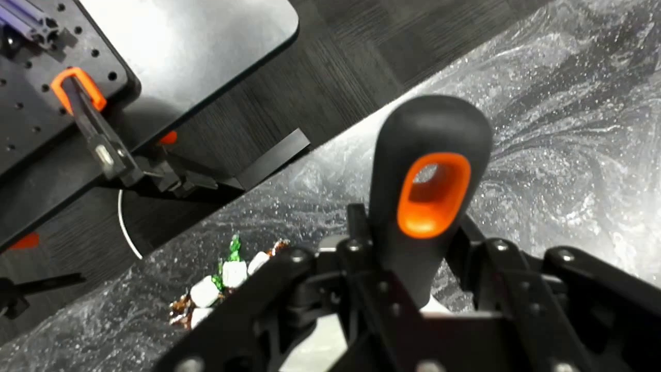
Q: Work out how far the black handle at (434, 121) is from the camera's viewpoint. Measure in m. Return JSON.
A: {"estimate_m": 0.11}
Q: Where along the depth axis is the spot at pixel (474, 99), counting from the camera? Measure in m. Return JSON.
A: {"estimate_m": 0.37}
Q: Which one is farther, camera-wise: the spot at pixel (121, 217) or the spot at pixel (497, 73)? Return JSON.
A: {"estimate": "spot at pixel (121, 217)"}
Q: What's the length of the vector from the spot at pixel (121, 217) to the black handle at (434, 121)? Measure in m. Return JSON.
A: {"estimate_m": 1.50}
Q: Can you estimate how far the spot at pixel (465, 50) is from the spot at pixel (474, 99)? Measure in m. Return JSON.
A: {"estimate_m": 1.23}
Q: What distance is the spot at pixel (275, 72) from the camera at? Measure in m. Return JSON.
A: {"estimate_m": 1.44}
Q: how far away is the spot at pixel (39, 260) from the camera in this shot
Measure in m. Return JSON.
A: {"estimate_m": 1.37}
